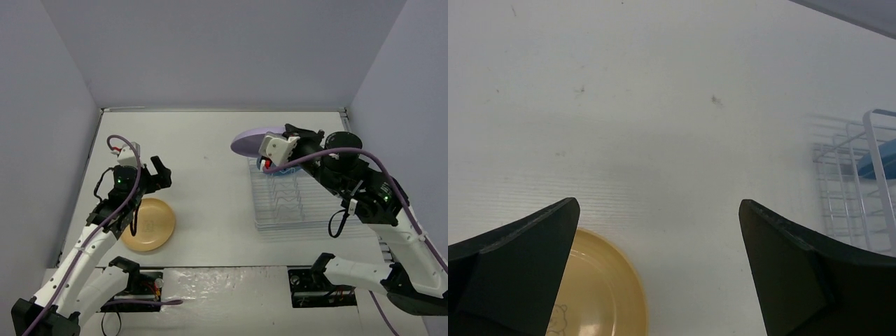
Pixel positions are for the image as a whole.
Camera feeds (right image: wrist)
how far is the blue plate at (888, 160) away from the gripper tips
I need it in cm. 41.2 cm.
